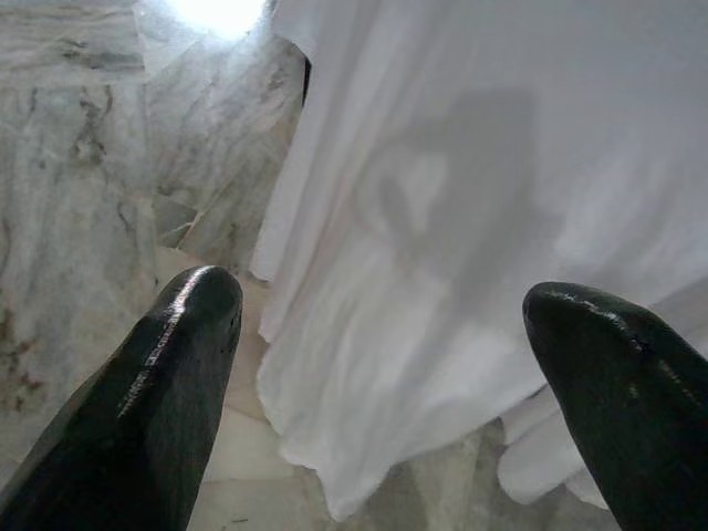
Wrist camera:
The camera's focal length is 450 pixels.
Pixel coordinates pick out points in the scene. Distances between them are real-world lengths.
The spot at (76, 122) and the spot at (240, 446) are 73 centimetres apart.
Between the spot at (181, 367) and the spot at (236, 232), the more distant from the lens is the spot at (236, 232).
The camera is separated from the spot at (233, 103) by 102 centimetres.
